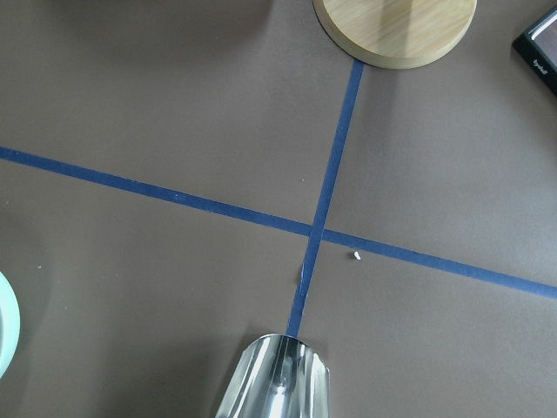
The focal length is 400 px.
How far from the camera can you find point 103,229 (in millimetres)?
337

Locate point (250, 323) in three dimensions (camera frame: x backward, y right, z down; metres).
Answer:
(-0.337, -0.025, 0.097)

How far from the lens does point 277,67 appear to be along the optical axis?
358mm

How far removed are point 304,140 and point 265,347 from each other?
7.00 inches

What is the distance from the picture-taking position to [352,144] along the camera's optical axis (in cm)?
35.6

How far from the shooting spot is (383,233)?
35.0 centimetres

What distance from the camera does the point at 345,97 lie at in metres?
0.36

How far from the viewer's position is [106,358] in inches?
12.90

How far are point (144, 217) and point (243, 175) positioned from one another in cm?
9.1

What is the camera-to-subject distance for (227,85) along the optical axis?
1.161ft

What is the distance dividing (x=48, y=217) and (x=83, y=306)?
7.9cm

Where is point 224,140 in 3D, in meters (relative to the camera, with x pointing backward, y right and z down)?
(-0.349, -0.048, -0.058)

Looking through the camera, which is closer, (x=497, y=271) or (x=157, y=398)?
(x=157, y=398)

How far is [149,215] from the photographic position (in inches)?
13.38

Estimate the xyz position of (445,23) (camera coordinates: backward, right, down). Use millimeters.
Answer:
(-357, 147, -164)

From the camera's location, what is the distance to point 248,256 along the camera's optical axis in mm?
342

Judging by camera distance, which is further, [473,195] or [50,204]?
[473,195]

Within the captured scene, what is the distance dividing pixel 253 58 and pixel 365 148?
127mm

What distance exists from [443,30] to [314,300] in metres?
0.26

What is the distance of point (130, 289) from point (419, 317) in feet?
0.81
